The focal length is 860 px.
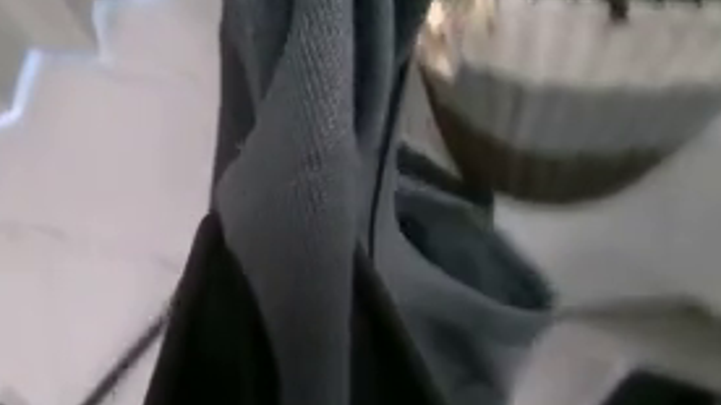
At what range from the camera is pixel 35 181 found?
1392 mm

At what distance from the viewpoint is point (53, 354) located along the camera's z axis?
125.5cm

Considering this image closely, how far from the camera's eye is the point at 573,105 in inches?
40.49

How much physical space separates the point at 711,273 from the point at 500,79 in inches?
16.74

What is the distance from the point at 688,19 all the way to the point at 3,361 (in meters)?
1.035

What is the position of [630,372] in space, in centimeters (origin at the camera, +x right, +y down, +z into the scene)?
(27.2, 17.7, 93.2)

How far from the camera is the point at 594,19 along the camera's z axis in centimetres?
88.8

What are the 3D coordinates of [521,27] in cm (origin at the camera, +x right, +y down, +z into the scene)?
(15.7, -17.7, 91.8)

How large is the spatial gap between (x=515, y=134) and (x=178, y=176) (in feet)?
1.799

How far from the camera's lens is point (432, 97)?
121.3 centimetres

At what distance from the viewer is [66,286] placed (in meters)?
1.305

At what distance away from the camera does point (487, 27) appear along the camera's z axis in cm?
91.4

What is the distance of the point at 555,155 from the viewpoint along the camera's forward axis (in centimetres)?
114.0

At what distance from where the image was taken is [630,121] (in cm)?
105.9

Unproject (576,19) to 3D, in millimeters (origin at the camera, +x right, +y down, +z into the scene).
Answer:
(204, -178, 894)

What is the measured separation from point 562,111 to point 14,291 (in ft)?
2.851

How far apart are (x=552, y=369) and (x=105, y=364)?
656 millimetres
